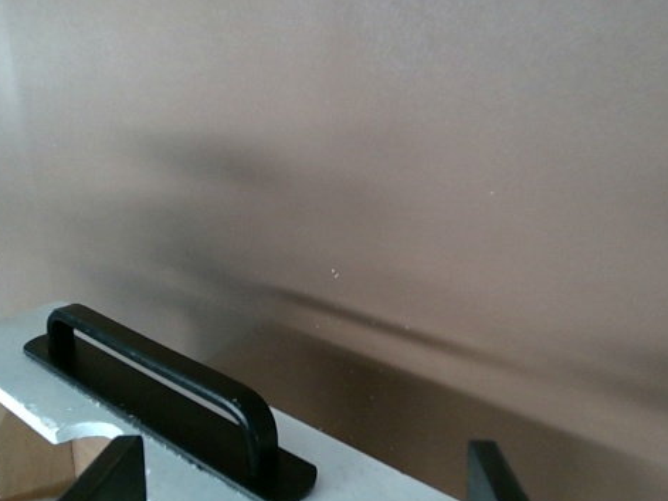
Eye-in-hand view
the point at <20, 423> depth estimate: 366 mm
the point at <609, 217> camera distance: 256 mm
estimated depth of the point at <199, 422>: 253 mm
